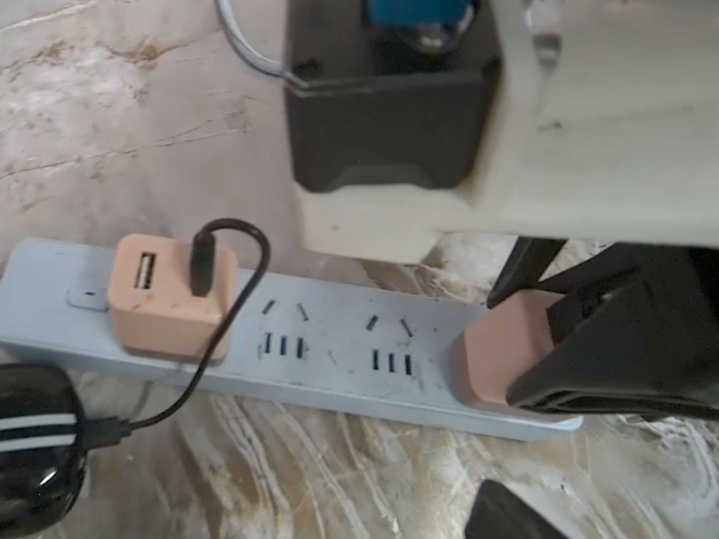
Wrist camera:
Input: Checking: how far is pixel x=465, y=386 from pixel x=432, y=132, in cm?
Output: 13cm.
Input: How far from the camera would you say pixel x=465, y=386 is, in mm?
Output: 201mm.
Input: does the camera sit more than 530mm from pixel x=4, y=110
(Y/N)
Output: N.
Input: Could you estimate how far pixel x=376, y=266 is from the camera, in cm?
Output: 26cm.
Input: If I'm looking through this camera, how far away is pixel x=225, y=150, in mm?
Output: 269mm.
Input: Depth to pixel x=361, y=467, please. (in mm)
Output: 216mm.
